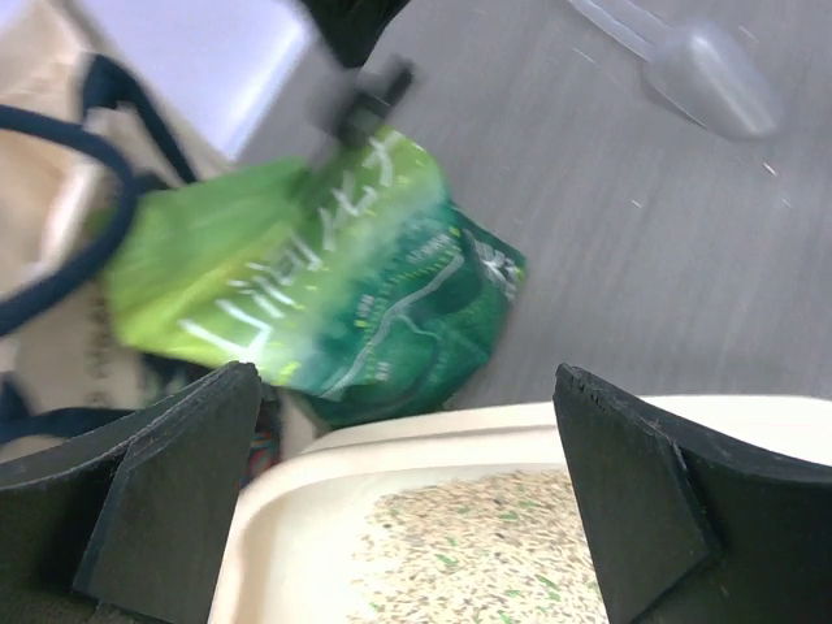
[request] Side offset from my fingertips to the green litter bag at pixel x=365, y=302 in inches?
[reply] Left by 1.0 inches.
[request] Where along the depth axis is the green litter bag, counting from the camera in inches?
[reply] 11.2 inches.
